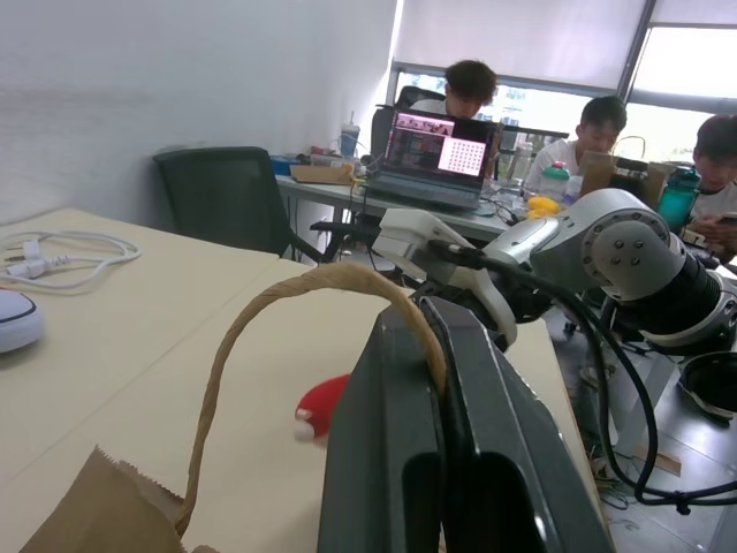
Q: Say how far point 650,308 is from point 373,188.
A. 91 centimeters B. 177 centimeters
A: A
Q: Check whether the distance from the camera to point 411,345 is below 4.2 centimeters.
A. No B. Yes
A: A
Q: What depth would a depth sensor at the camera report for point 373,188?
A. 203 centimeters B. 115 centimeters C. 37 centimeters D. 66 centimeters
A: B
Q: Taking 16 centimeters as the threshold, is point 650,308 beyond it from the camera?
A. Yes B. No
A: A
